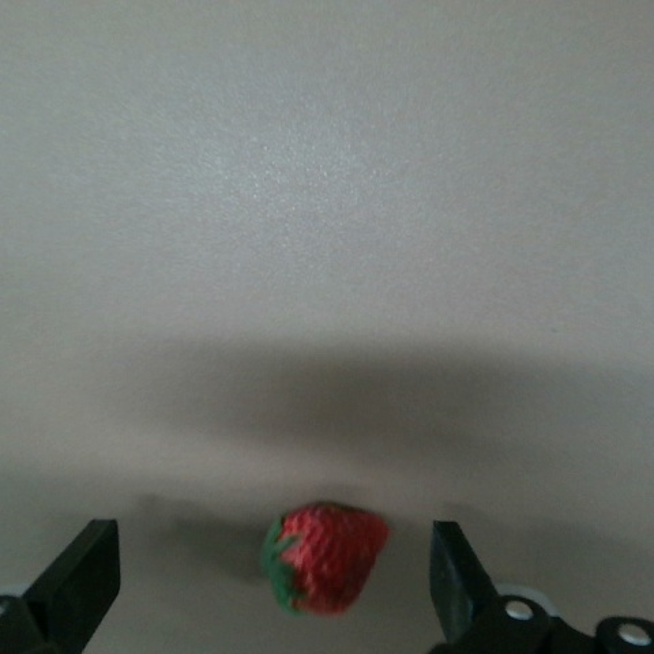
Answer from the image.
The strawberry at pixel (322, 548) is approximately 3 centimeters in width.
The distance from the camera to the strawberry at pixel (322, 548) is 15 centimeters.
